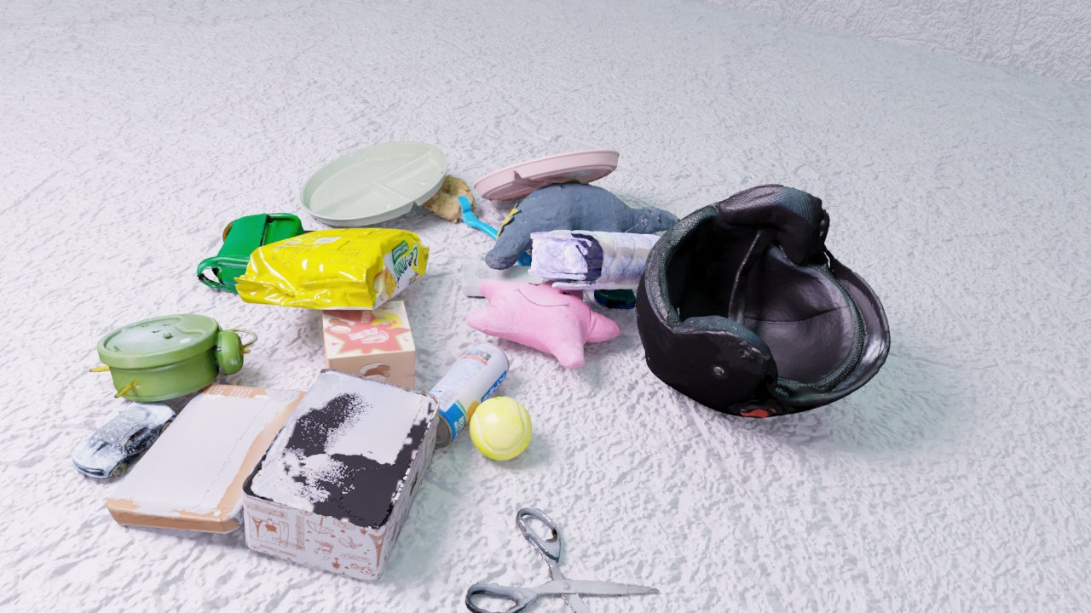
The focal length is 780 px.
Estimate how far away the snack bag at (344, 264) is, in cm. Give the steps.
Edge pixels: (246, 268), (426, 268)
True size ≈ 21.5 cm
Apparent size = 426 - 246 = 180 px
Distance from the camera = focal length · true size / apparent size = 780 · 21.5 / 180 = 93.2 cm
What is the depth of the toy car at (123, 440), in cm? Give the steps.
Edge pixels: (83, 474), (162, 404)
True size ≈ 10.4 cm
Apparent size = √((162 - 83)² + (474 - 404)²) = 106 px
Distance from the camera = focal length · true size / apparent size = 780 · 10.4 / 106 = 76.5 cm
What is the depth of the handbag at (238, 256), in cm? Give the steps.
Edge pixels: (207, 286), (289, 213)
True size ≈ 14.3 cm
Apparent size = √((289 - 207)² + (286 - 213)²) = 110 px
Distance from the camera = focal length · true size / apparent size = 780 · 14.3 / 110 = 101.4 cm
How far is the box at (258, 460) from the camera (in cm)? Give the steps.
Edge pixels: (153, 445), (411, 505)
True size ≈ 24.9 cm
Apparent size = √((411 - 153)² + (505 - 445)²) = 265 px
Distance from the camera = focal length · true size / apparent size = 780 · 24.9 / 265 = 73.3 cm
